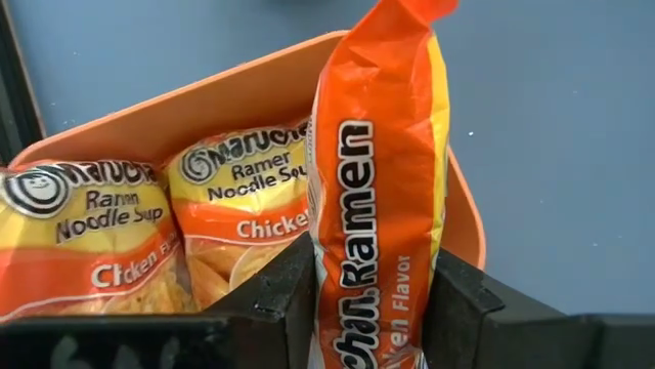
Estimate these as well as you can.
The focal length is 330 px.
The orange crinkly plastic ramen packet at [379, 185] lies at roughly 72 millimeters from the camera.
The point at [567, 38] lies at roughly 254 millimeters from the camera.
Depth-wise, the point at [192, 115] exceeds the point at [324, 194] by 93 millimeters.
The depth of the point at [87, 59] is 229 millimeters.
